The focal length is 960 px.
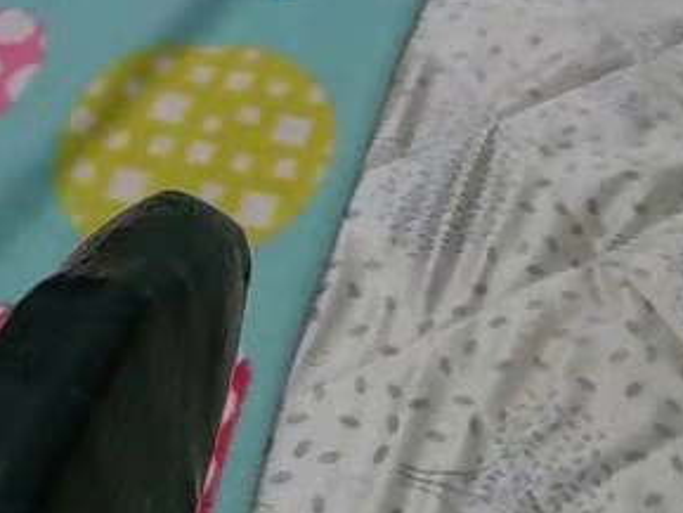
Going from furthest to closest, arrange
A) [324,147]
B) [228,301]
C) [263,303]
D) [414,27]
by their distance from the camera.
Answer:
1. [414,27]
2. [324,147]
3. [263,303]
4. [228,301]

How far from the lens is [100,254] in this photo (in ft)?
0.29

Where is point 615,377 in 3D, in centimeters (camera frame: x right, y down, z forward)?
(8.3, 3.7, 28.2)

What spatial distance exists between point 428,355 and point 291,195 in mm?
74

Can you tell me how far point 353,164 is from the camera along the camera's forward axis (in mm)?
331

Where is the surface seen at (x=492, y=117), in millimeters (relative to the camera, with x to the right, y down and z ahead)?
(55, -50, 342)

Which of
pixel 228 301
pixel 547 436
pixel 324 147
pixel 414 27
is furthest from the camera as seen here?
pixel 414 27

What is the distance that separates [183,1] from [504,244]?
0.528ft

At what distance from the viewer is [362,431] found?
0.916 feet

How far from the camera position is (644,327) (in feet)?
0.95

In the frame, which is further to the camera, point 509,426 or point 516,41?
point 516,41

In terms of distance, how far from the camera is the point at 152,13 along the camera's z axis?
0.37m

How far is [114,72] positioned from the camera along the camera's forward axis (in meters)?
0.36

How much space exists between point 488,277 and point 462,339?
0.078 ft

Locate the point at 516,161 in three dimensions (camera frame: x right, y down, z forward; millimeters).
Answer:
(61, -32, 329)

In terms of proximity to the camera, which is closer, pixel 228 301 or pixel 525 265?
pixel 228 301

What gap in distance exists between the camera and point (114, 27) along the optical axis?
0.37 metres

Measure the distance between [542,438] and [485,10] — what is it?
17.9cm

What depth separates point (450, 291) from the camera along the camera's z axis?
0.30 metres

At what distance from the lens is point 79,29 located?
36.9 cm

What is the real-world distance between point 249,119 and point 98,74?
0.192ft

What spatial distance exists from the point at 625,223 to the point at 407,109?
0.09m

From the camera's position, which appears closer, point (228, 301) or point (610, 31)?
point (228, 301)
